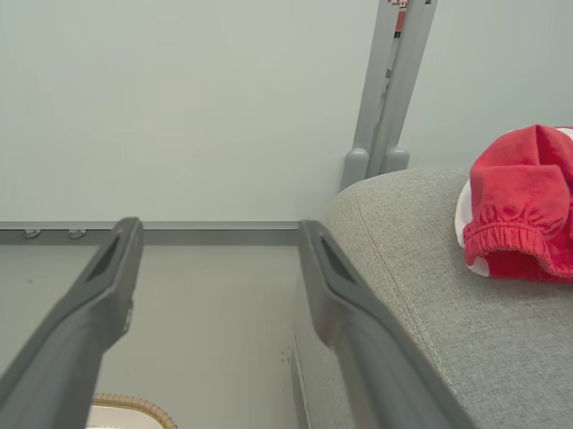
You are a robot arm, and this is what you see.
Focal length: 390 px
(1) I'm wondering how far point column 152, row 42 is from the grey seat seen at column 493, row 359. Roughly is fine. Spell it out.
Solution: five hundred sixty millimetres
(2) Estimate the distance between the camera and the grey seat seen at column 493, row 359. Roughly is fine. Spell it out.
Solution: two hundred sixty-two millimetres
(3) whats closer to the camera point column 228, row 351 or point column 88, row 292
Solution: point column 88, row 292
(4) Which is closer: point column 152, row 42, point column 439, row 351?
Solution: point column 439, row 351
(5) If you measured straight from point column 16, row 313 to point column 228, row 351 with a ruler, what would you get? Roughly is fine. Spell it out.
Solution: three hundred ninety-two millimetres
